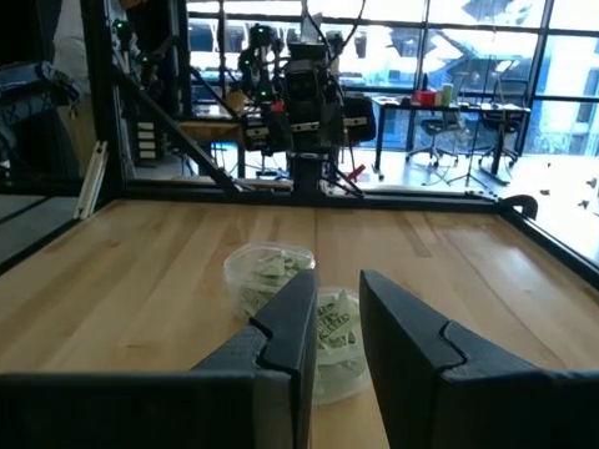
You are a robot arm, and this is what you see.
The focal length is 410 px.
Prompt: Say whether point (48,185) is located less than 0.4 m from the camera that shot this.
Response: No

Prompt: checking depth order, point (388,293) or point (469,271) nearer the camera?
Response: Point (388,293)

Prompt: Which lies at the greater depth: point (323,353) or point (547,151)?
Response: Point (547,151)

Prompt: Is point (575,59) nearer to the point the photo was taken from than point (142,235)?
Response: No

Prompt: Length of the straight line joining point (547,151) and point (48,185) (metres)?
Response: 5.008 m

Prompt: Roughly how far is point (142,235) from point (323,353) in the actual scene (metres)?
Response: 0.416 m

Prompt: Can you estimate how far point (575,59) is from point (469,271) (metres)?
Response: 4.902 m

